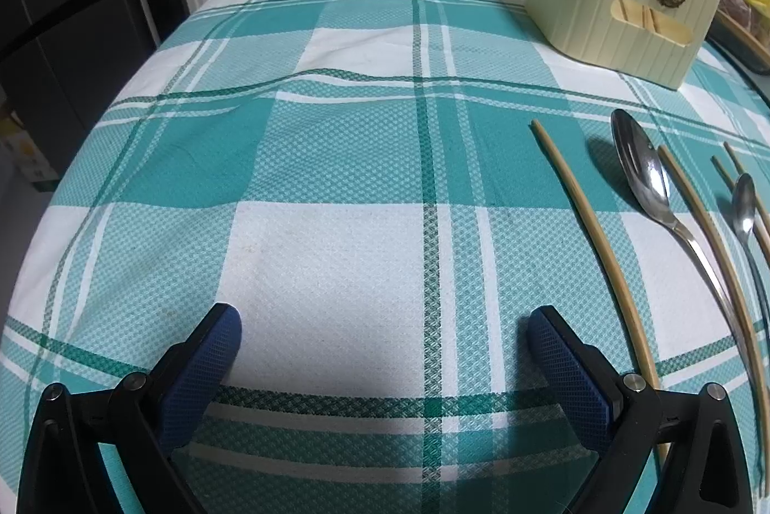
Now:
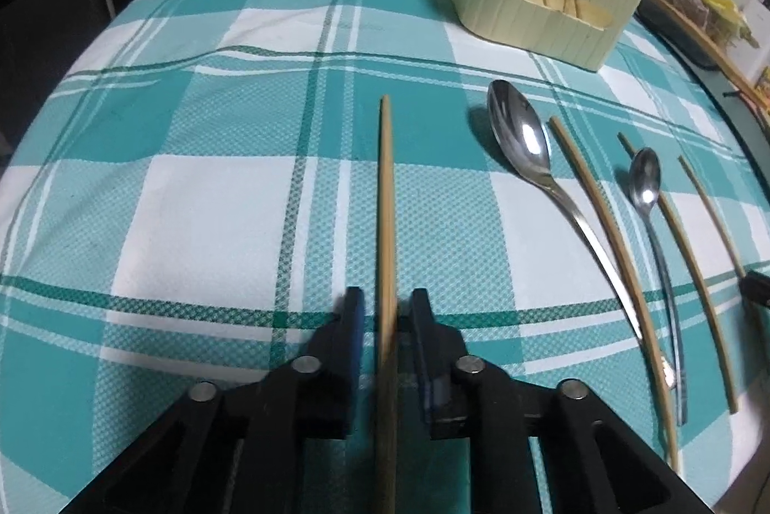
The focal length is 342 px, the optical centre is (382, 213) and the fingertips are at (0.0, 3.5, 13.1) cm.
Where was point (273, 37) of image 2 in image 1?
[360, 59]
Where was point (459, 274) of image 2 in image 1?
[611, 331]
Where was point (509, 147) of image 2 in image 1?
[637, 185]
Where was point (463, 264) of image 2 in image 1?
[613, 320]
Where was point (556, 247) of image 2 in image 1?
[686, 289]
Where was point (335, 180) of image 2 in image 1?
[475, 232]
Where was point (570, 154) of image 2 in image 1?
[681, 186]
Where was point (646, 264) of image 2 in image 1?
[750, 294]
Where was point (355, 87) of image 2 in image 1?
[470, 118]
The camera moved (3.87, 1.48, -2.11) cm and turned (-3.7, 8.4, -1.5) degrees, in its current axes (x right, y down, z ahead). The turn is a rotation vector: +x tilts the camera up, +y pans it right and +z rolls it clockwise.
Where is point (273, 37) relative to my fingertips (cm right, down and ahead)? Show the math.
Match in image 1: (360, 59)
Lens distortion: too large to triangulate
Depth by eye ≈ 21.7 cm
Right of the camera ≈ -8.0 cm
Down from the camera ≈ -12.9 cm
Offset = (right, down, depth) − fingertips = (-8.0, -12.9, 21.7) − (0.0, 3.5, 13.1) = (-8.0, -16.4, 8.6) cm
Between the fingers? no
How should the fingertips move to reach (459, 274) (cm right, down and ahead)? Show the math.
Match in image 1: (611, 331)
Lens distortion: too large to triangulate
Depth by eye ≈ 14.0 cm
Right of the camera = (x − centre x) × depth ÷ focal length = (459 − 382) × 14.0 ÷ 342 = 3.2 cm
Down from the camera = (y − centre y) × depth ÷ focal length = (274 − 213) × 14.0 ÷ 342 = 2.5 cm
Offset = (right, down, depth) − fingertips = (3.2, 2.5, 14.0) − (0.0, 3.5, 13.1) = (3.2, -1.0, 0.9) cm
Between the fingers? maybe
